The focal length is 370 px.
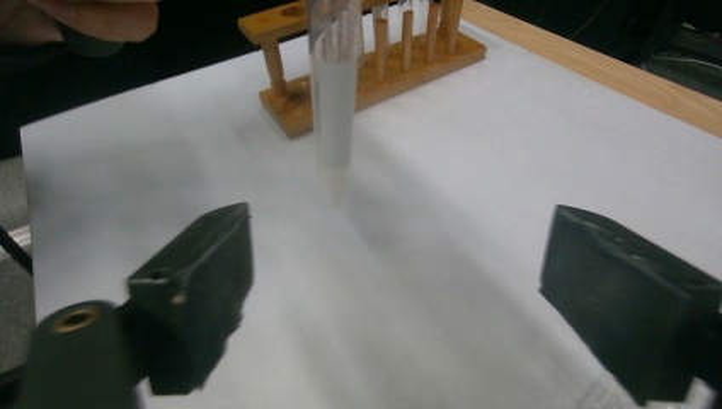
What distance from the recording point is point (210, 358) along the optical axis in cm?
7.2

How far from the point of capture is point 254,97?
1.237 feet

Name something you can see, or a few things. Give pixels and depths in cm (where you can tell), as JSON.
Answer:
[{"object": "tube", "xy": [334, 94]}, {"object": "wooden rack", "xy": [375, 63], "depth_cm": 34.8}]

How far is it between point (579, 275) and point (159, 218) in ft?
0.92

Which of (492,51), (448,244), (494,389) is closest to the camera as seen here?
(494,389)

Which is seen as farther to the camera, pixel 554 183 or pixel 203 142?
pixel 203 142

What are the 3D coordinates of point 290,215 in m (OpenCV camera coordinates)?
(-0.052, 0.008, 0.274)

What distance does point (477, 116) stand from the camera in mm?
341

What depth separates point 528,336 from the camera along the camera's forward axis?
0.21 m

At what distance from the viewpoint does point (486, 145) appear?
315 millimetres

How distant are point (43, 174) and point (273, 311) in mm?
252

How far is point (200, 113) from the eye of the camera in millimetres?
365

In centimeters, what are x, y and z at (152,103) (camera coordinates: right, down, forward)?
(-21.5, -10.4, 38.0)

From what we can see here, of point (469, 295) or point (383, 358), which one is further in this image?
point (469, 295)

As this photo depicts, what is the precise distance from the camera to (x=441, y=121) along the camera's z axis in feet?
1.11

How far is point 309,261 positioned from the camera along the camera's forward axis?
24.6cm

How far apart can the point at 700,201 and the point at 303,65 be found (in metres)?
0.38

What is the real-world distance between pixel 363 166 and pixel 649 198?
0.701 feet
